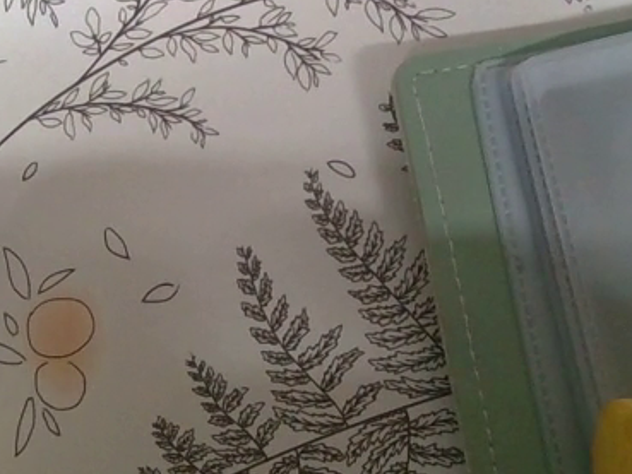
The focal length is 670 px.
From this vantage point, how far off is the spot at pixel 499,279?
10.8 centimeters.
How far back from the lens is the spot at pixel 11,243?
12.0 centimeters.
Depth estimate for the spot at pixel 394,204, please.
11.8 centimeters.
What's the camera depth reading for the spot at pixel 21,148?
12.1 centimeters.
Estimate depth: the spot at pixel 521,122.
10.7 centimeters.
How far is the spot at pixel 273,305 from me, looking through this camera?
11.7 centimeters.
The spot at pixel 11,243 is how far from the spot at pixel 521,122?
9.2 centimeters.
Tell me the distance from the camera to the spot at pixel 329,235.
11.8 centimeters.
